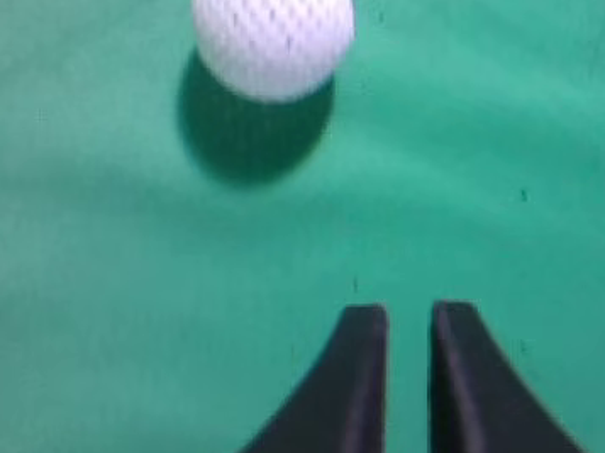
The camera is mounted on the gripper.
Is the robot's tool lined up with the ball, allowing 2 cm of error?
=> no
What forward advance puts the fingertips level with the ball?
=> approximately 8.8 cm
